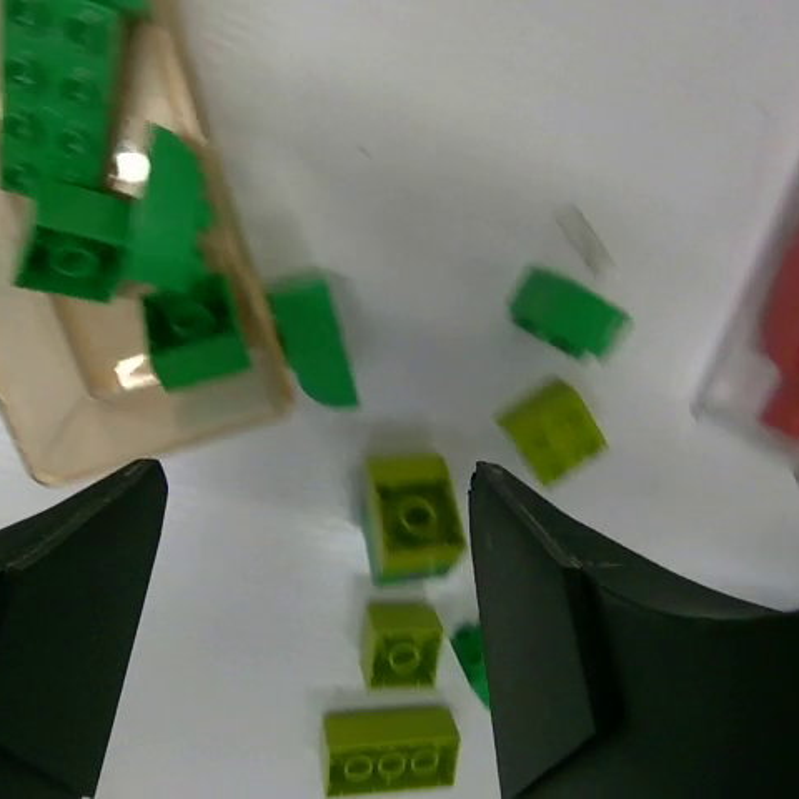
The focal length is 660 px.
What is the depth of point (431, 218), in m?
0.245
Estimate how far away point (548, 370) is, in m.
0.273
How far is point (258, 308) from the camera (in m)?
0.235
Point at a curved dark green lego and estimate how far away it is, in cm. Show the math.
Pixel: (302, 300)
Endpoints: (294, 276), (329, 404)
Apparent size = √((329 − 294)² + (404 − 276)²) = 133 px
Actual size ≈ 4.6 cm
Depth = focal length × actual size / apparent size = 660 × 4.6 / 133 = 22.8 cm
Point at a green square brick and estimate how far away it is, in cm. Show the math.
Pixel: (401, 631)
Endpoints: (403, 603), (403, 686)
Apparent size = 686 − 603 = 83 px
Actual size ≈ 3.7 cm
Depth = focal length × actual size / apparent size = 660 × 3.7 / 83 = 29.4 cm
